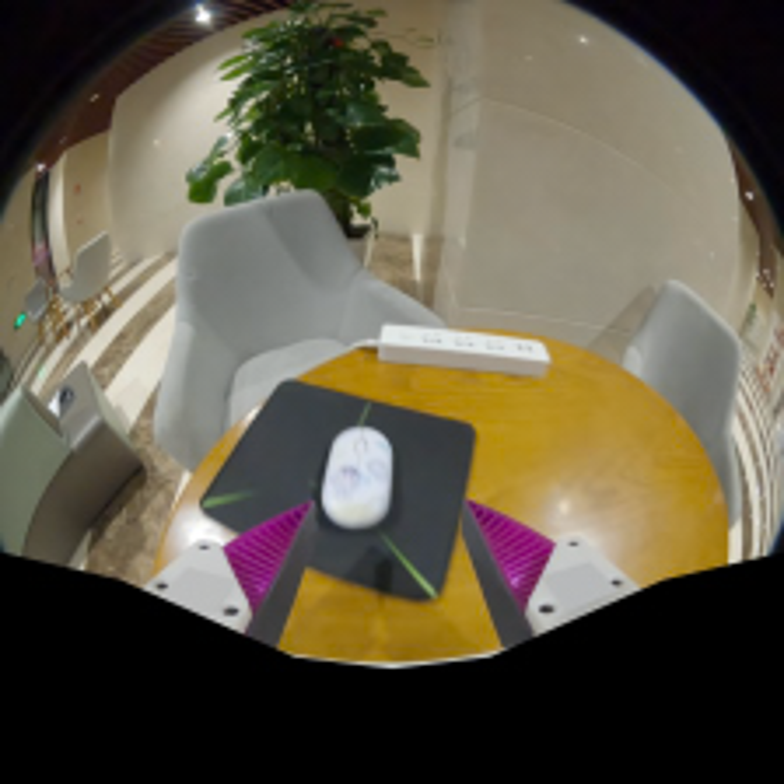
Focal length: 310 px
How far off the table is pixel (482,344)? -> 2.8 cm
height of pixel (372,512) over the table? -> 2.5 cm
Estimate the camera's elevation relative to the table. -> 26.9 cm
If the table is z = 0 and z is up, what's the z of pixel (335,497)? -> 2.8 cm
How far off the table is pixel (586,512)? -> 0.0 cm
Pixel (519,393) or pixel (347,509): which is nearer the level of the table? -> pixel (519,393)
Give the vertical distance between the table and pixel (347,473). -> 2.8 cm
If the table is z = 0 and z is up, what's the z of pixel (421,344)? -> 2.6 cm
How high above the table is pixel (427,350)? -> 2.1 cm
